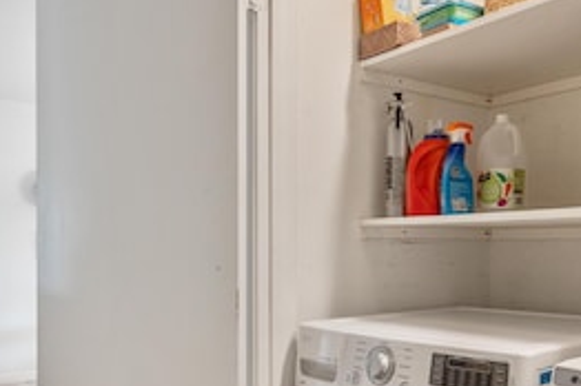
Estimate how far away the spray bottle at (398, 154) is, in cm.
176.0
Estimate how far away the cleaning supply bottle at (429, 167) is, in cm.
170.7
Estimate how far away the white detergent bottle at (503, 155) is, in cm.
170.1
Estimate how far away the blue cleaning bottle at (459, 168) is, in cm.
166.0
